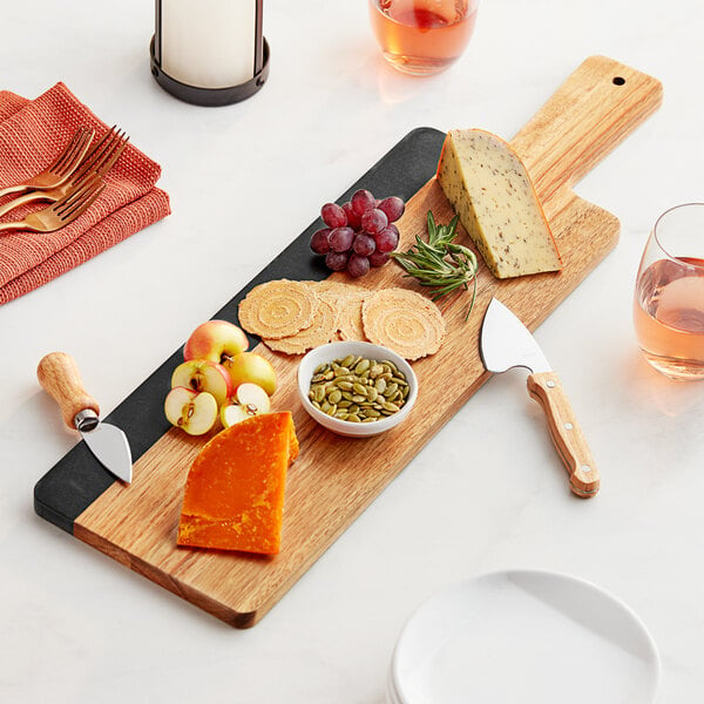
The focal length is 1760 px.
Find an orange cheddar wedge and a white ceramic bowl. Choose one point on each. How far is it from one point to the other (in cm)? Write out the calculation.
Orange cheddar wedge: at (239, 487), depth: about 115.6 cm
White ceramic bowl: at (366, 354), depth: about 124.6 cm
Difference in the image plane: about 12.1 cm
Depth difference = 124.6 - 115.6 = 9.0 cm
Straight-line distance = sqrt(difference in the image plane^2 + depth difference^2) = sqrt(12.1^2 + 9.0^2) = 15.1 cm
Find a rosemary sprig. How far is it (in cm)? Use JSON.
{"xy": [440, 262], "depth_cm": 132.5}
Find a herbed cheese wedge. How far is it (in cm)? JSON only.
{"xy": [496, 203], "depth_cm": 137.8}
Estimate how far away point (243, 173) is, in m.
1.443
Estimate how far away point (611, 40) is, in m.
1.645
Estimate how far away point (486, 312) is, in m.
1.319
